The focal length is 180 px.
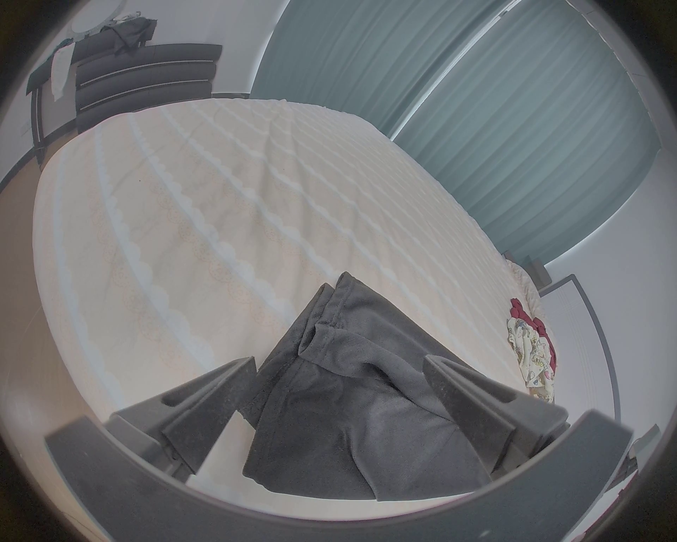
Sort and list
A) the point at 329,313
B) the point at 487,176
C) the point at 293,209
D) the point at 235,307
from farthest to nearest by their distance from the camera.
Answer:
the point at 487,176, the point at 293,209, the point at 329,313, the point at 235,307

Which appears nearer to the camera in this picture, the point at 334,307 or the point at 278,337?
the point at 278,337

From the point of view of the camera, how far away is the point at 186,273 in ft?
0.444

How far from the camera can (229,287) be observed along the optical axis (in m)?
0.152

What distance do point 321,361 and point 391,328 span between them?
0.333 feet

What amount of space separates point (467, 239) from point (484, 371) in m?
0.555

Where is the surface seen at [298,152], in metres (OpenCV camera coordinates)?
(-0.082, -0.244, 0.335)

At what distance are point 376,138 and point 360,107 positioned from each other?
712 mm

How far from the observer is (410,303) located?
0.266m

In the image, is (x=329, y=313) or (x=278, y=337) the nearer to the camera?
(x=278, y=337)

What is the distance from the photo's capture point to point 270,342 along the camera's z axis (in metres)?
0.147

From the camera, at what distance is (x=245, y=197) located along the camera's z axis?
0.212m

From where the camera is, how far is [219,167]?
0.702 ft

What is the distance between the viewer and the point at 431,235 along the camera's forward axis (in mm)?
442

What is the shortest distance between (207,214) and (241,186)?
0.069 m

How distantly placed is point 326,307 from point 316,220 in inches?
5.11

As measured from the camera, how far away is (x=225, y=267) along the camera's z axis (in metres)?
0.158

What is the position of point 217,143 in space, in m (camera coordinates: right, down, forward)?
(-0.207, -0.219, 0.238)

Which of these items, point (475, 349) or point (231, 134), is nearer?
point (231, 134)

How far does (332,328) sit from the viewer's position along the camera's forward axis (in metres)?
0.179

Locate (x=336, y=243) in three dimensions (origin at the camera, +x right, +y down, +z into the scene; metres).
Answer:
(-0.002, -0.038, 0.249)

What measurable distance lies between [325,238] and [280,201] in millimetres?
82

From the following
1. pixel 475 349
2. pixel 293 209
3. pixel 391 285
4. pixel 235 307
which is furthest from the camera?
pixel 475 349
